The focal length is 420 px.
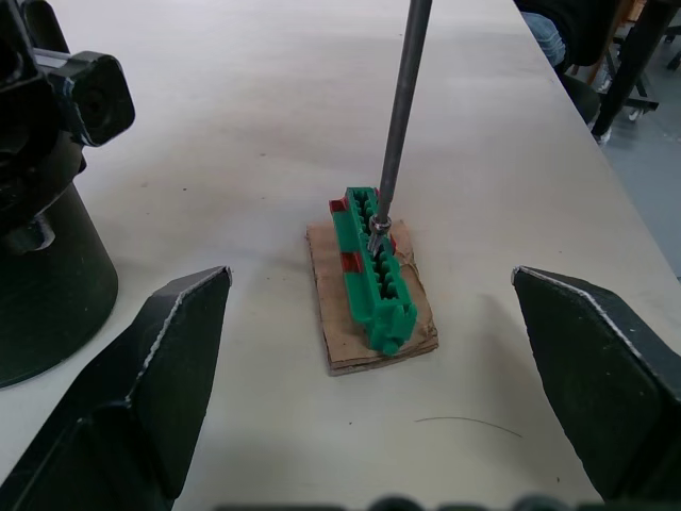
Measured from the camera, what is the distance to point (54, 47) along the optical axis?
7.8cm

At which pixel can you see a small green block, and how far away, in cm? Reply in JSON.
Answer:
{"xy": [372, 268], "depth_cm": 9.9}

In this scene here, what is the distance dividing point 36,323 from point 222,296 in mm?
39

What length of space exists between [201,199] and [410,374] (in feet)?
0.300

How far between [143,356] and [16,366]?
0.173 ft

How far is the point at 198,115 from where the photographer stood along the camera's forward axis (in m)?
0.189

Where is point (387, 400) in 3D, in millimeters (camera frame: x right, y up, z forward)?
(10, -33, 93)

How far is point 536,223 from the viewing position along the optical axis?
0.136 metres

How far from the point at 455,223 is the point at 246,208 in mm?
69

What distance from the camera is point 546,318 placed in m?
0.085

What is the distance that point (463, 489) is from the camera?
3.16 inches

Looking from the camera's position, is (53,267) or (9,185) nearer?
(9,185)

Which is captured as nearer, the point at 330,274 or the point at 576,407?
the point at 576,407

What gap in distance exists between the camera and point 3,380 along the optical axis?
3.60 inches

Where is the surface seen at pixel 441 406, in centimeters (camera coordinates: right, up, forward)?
(2.2, -3.3, 9.2)

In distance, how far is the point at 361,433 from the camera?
8.8cm

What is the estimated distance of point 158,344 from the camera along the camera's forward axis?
0.063 m

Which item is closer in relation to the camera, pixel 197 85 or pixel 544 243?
pixel 544 243
